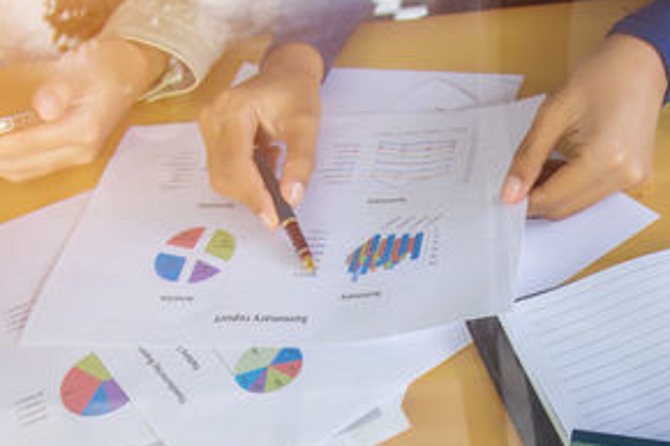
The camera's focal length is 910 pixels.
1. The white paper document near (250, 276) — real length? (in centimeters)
27 cm
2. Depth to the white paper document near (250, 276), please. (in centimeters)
50 cm
